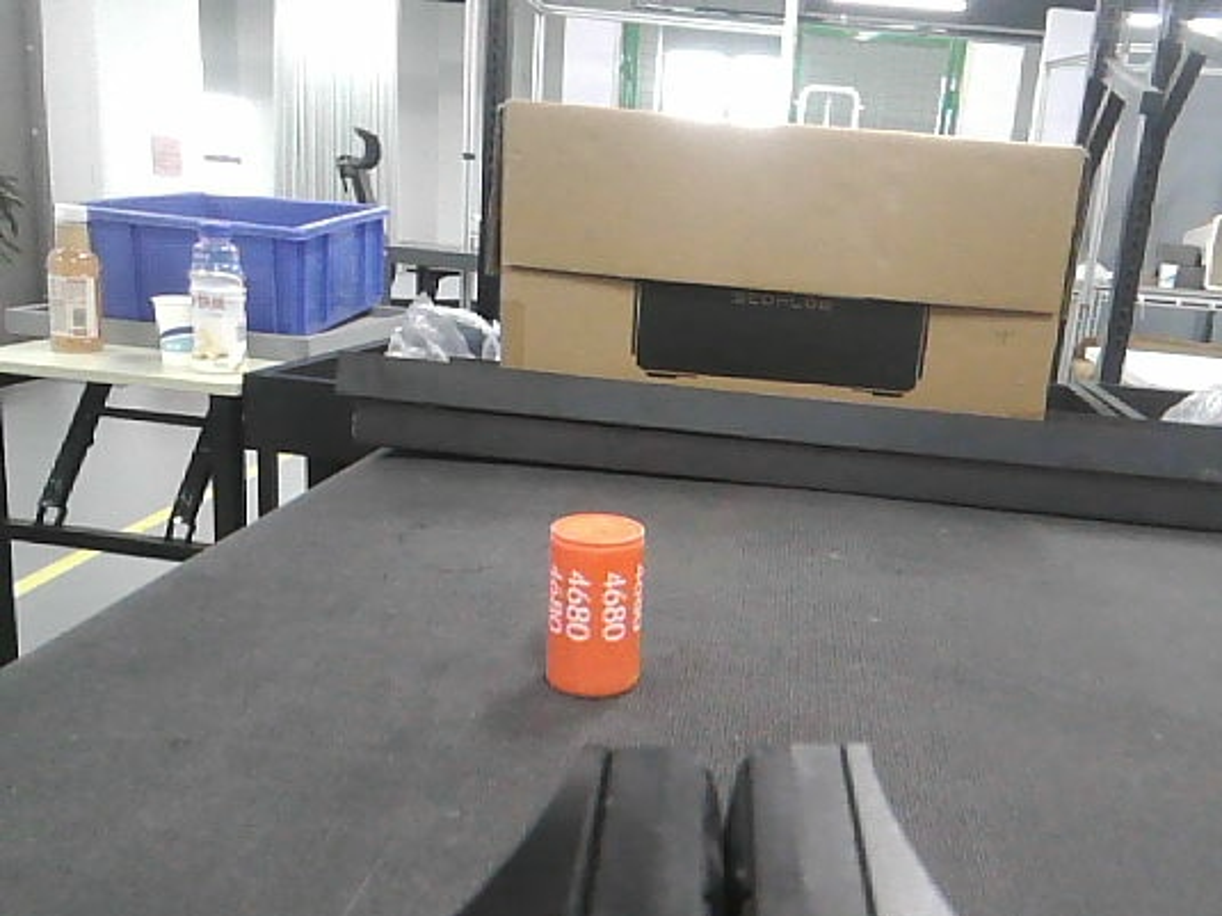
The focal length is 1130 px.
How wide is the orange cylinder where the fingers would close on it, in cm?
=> About 4.3 cm
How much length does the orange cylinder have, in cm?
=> About 8.8 cm
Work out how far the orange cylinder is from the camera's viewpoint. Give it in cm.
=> About 51.3 cm
